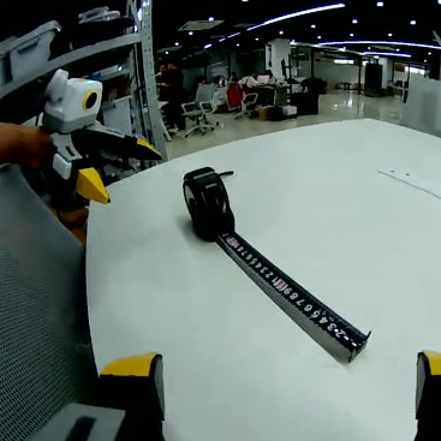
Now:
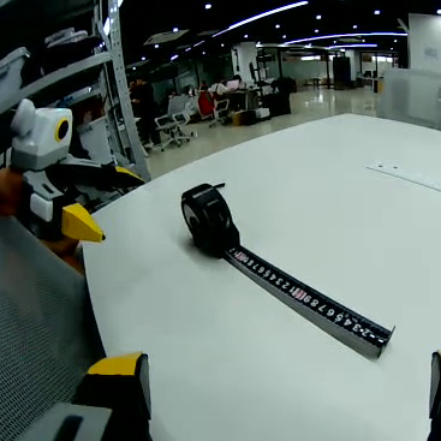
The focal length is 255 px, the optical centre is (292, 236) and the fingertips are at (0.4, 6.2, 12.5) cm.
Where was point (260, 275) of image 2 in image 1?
[246, 262]
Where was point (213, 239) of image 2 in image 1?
[208, 222]
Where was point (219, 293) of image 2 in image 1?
[206, 275]
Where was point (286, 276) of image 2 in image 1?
[271, 266]
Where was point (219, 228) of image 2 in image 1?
[215, 212]
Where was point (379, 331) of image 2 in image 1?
[354, 334]
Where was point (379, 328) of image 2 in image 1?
[354, 331]
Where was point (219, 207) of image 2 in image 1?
[216, 191]
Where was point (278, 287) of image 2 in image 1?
[261, 276]
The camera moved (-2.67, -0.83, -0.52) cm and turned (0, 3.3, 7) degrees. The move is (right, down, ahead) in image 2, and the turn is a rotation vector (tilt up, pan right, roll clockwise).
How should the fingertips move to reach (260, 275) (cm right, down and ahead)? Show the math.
Match in image 1: (246, 262)
Lens distortion: small
Without the rotation = (246, 262) rotated by (0, -3.3, -7) degrees = (234, 269)
Shift in x = 234 - 260 = -26 px
Pixels from centre = 234 - 292 = -58 px
Depth = (focal length * move right - pixels from centre * move ahead) / shift = (255 * (-2.67) - (-58) * (-0.52)) / (-26) = (-680.85 - 30.16) / (-26) = -711.01 / (-26) = 27.3 cm
Right of the camera = (x - centre x) * depth / focal length = (260 - 292) * 27.3 / 255 = -3.4 cm
Down from the camera = (y - centre y) * depth / focal length = (275 - 236) * 27.3 / 255 = 4.2 cm
Offset = (right, down, depth) - fingertips = (-3.4, 4.2, 27.3) - (0.4, 6.2, 12.5) = (-3.8, -2.0, 14.8) cm
If I closed now, would that point be between the fingertips? no
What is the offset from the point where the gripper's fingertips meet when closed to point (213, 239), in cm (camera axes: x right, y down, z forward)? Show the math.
Match in image 1: (208, 222)
Lens distortion: small
Without the rotation = (208, 222) rotated by (0, -3.3, -7) degrees = (190, 233)
Shift in x = 190 - 213 = -23 px
Pixels from centre = 190 - 292 = -102 px
Depth = (focal length * move right - pixels from centre * move ahead) / shift = (255 * (-2.67) - (-102) * (-0.52)) / (-23) = (-680.85 - 53.04) / (-23) = -733.89 / (-23) = 31.9 cm
Right of the camera ~ -10.2 cm
Down from the camera ~ 0.5 cm
Offset = (right, down, depth) - fingertips = (-10.2, 0.5, 31.9) - (0.4, 6.2, 12.5) = (-10.6, -5.7, 19.4) cm
If I closed now, would that point be between the fingertips? no
